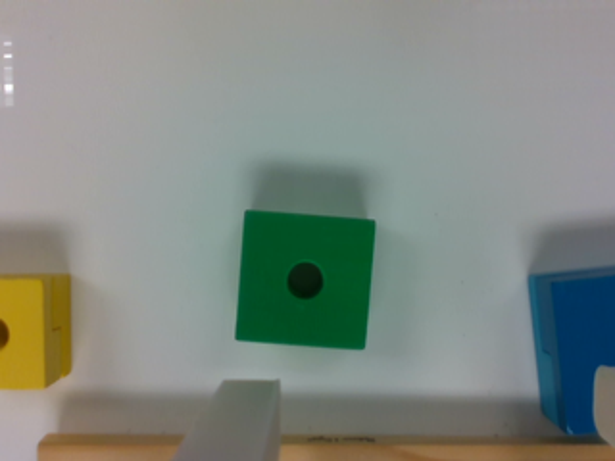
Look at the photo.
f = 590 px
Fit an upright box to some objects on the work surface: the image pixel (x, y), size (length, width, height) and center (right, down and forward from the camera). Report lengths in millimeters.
1. green cube block: [304, 279], [59, 59, 30], [-1, 22, 281] mm

